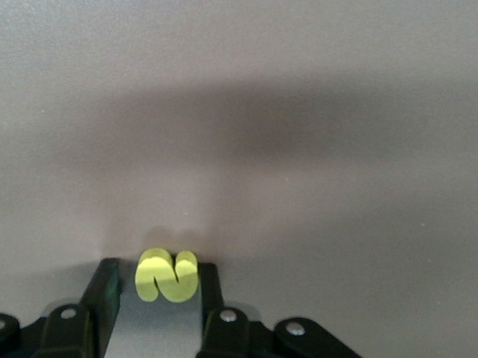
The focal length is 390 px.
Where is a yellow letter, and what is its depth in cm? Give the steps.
Location: (156, 275)
Edges: (136, 274), (198, 276)
Size in pixels = √((198 − 136)² + (276 − 274)²) = 62 px
Actual size ≈ 2.4 cm
Depth = focal length × actual size / size in pixels = 390 × 2.4 / 62 = 15.1 cm
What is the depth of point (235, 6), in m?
0.130
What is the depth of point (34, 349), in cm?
10.8
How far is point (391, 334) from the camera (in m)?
0.163
